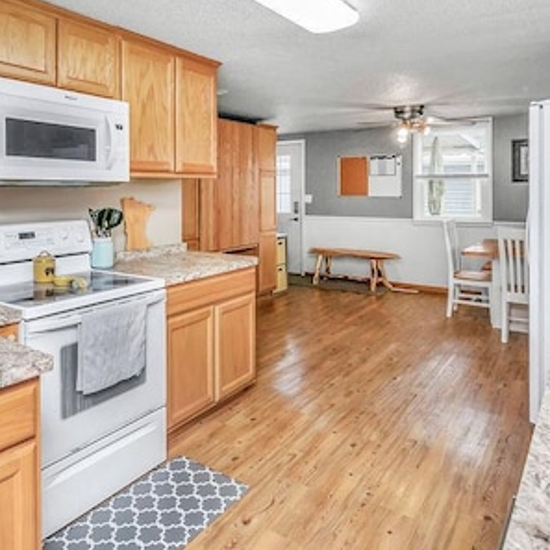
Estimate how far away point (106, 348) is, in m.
2.135
